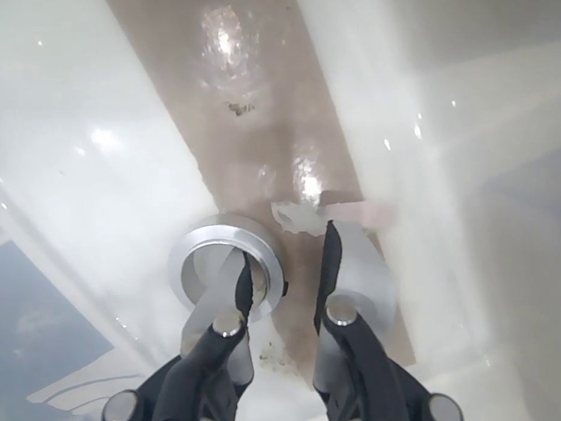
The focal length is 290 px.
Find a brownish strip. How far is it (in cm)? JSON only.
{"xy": [211, 18], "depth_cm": 9.3}
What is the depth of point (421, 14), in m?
0.089
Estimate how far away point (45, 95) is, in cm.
10.4
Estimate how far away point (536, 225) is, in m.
0.120
